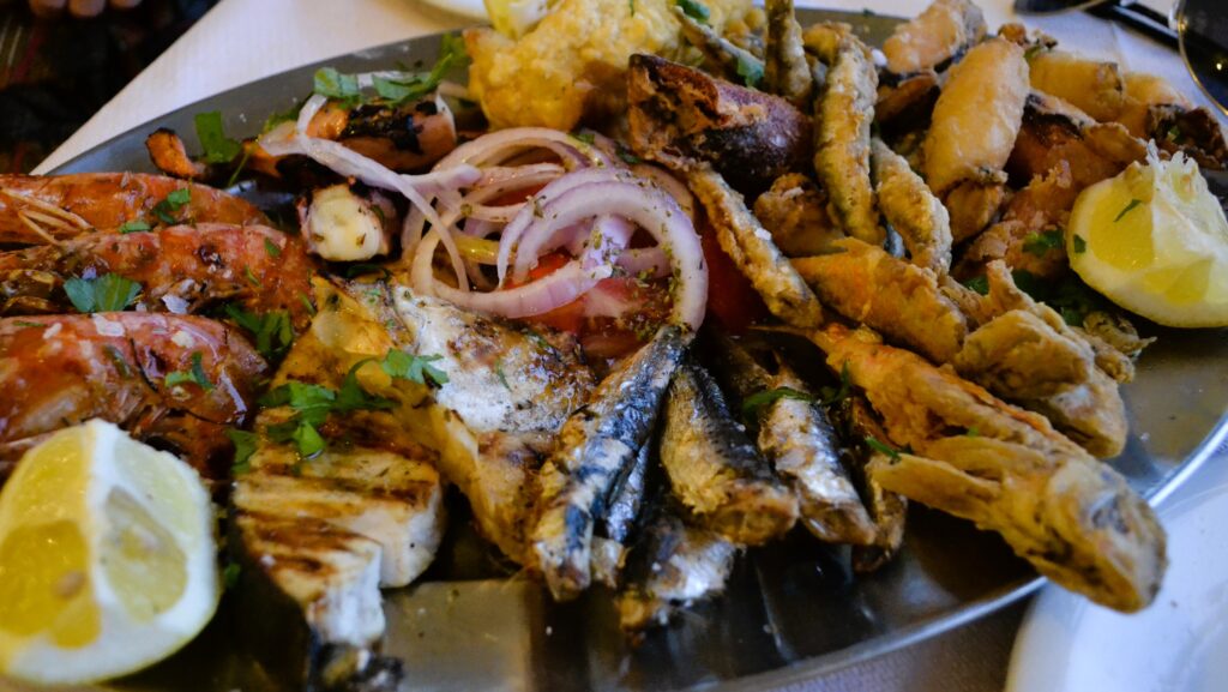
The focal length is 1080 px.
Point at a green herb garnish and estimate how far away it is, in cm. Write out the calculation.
Pixel: (102, 293)
Edges: (64, 292), (140, 292)
Apparent size = 140 - 64 = 76 px
True size ≈ 2.2 cm
Distance from the camera = focal length * true size / apparent size = 1080 * 2.2 / 76 = 31.3 cm
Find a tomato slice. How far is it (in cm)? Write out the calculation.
Pixel: (728, 289)
Edges: (703, 226), (746, 330)
Apparent size = sqrt((746 - 703)^2 + (330 - 226)^2) = 113 px
True size ≈ 3.5 cm
Distance from the camera = focal length * true size / apparent size = 1080 * 3.5 / 113 = 33.5 cm
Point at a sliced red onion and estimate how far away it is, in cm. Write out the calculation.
Pixel: (645, 217)
Edges: (554, 198), (706, 266)
Apparent size = sqrt((706 - 554)^2 + (266 - 198)^2) = 167 px
True size ≈ 5.1 cm
Distance from the camera = focal length * true size / apparent size = 1080 * 5.1 / 167 = 33.0 cm
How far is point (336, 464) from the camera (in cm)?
27.3
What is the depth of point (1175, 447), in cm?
27.6
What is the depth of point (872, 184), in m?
0.33
